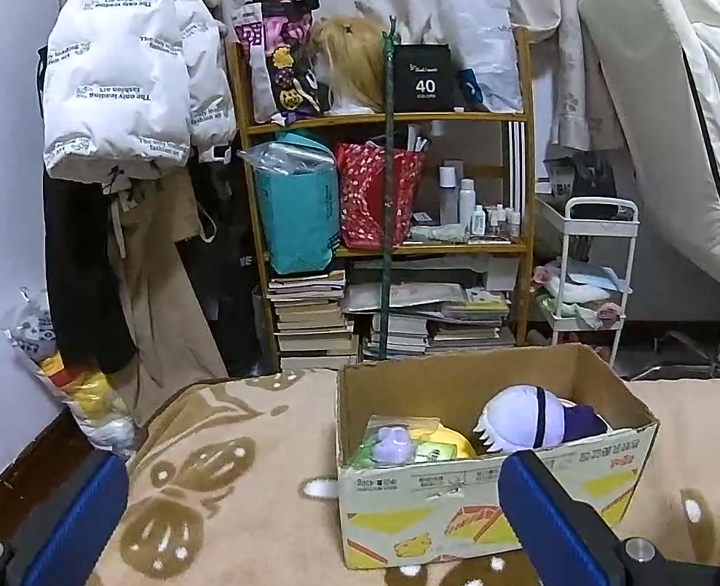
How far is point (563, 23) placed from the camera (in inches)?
38.58

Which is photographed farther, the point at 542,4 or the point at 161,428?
the point at 542,4

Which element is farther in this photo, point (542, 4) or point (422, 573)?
point (542, 4)

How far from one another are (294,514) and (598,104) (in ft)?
4.110

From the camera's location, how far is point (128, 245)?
0.918 m

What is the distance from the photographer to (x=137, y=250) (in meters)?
0.938

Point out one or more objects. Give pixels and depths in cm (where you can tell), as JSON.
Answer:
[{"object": "small lilac plush", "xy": [389, 442], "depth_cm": 31.9}, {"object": "open cardboard box", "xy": [474, 492], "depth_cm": 27.2}, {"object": "purple-and-white plush doll", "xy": [526, 419], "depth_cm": 30.9}, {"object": "yellow soft toy", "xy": [447, 438]}, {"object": "wooden shelf", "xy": [436, 249], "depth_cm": 108.3}, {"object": "hanging white puffer jacket", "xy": [124, 48], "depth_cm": 63.3}]

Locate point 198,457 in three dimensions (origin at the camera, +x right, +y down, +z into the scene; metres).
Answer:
(-0.177, 0.181, 0.450)

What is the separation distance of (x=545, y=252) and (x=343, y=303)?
1.827 feet

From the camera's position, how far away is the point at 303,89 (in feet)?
3.252

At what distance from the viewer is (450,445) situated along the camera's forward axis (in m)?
0.331

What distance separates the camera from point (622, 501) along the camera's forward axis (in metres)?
0.296

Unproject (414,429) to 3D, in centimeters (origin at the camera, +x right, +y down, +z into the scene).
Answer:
(5.1, 12.2, 39.0)

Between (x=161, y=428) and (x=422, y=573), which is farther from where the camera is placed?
(x=161, y=428)

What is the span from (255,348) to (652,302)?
4.426 ft

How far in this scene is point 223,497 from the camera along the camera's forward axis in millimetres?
389

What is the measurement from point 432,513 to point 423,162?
0.984m

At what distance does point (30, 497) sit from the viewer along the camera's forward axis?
85.9 cm
